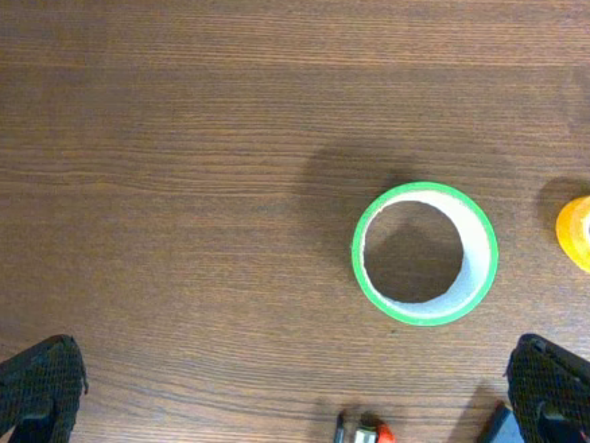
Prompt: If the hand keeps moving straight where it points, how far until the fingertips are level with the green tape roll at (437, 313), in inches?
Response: 5.5in

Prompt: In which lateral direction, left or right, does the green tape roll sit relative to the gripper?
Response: Right

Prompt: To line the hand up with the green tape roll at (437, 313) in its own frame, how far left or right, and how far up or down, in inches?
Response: Right: 3.3in; down: 4.2in

